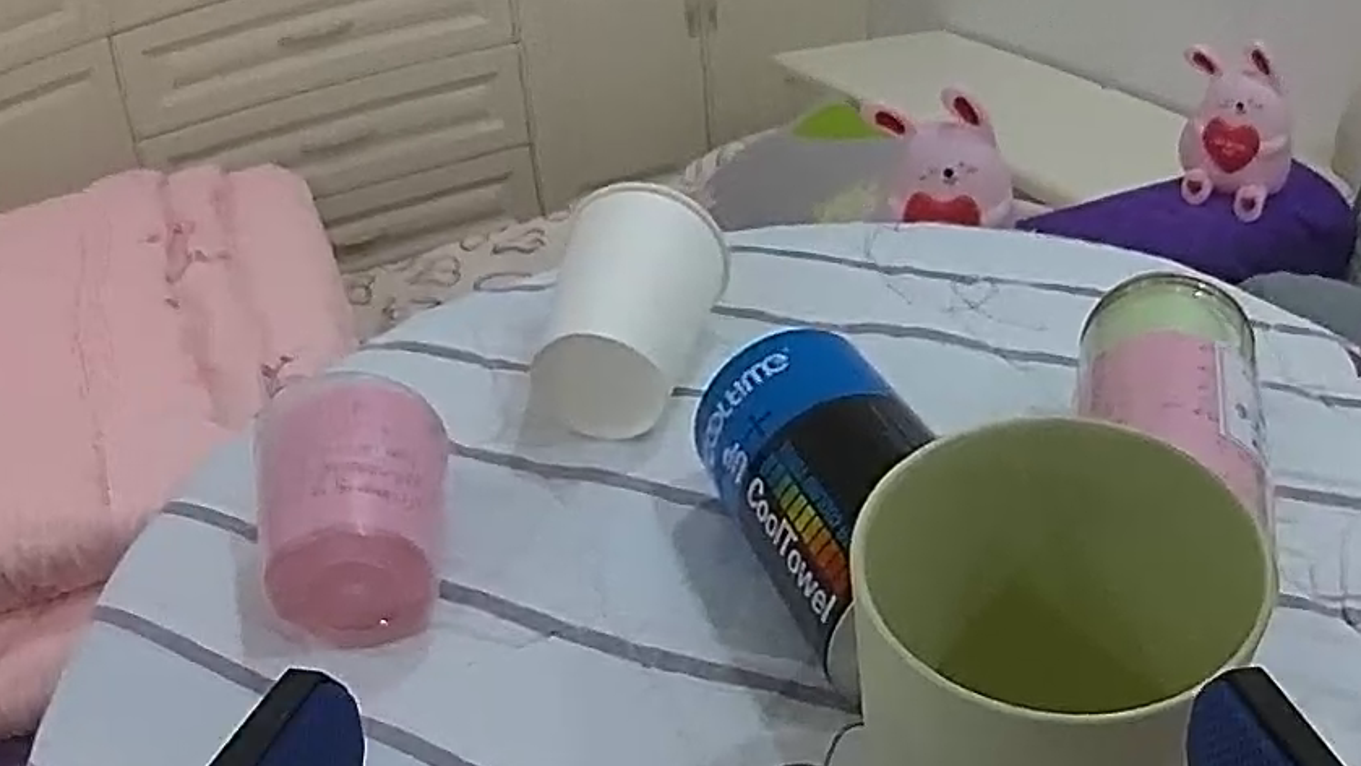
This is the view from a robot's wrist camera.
Reading the picture downward from its upper edge, which comes last, the pink cup at x=352, y=453 or the white paper cup at x=641, y=278?
A. the pink cup B. the white paper cup
A

If the robot turns its camera a little to the left, does the pale green cup at x=1055, y=585 move toward the middle of the view?
A. yes B. no
B

Poking the pale green cup at x=1055, y=585 so it moves away from the image's vertical centre line: right or left side?
A. right B. left
B

Were the photo printed and hung upside down on a wall, which of the white paper cup at x=641, y=278 or the pale green cup at x=1055, y=585 would be seen nearer the floor?
A. the pale green cup B. the white paper cup
B

